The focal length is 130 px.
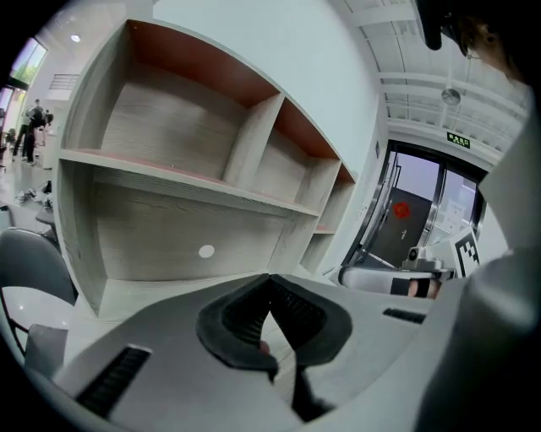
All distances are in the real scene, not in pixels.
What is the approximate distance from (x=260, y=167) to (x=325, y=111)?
0.40m

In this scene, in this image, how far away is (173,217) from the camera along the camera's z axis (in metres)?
0.27

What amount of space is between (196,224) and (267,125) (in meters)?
0.29

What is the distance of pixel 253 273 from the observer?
50.8 centimetres

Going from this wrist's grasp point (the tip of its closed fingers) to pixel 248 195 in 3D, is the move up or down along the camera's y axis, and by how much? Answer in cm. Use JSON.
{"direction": "up", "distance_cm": 8.6}

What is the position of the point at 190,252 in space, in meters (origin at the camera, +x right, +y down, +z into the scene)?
(-0.232, 0.115, 0.330)

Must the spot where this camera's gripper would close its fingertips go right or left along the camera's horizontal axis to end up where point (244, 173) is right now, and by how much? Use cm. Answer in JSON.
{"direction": "left", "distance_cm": 5.4}

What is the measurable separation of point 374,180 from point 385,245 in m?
1.91

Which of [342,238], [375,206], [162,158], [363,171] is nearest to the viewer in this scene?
[162,158]

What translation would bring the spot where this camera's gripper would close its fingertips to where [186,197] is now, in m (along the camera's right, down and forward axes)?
(-0.207, -0.094, 0.162)

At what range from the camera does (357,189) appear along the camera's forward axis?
1115mm

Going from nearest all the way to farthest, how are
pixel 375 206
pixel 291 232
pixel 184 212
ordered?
pixel 184 212 < pixel 291 232 < pixel 375 206

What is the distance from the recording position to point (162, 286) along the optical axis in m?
0.27

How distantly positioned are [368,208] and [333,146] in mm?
1751

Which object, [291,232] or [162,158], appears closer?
[162,158]

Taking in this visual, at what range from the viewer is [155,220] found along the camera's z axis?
0.801 ft

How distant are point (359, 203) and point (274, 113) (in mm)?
1596

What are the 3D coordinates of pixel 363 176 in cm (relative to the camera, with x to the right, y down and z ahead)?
(98.8, -39.1, 113.5)

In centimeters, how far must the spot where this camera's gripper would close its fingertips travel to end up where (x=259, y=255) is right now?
42.7

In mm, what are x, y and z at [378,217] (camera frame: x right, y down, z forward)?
(2028, 65, 1963)

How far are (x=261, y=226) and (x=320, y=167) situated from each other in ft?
1.04

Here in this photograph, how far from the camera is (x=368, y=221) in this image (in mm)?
1993

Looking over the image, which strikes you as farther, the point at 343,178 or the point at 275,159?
the point at 343,178

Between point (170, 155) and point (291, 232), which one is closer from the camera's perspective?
point (170, 155)

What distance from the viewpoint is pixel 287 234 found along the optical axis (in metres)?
0.53

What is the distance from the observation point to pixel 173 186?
23.8 cm

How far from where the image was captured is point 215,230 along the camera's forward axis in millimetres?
358
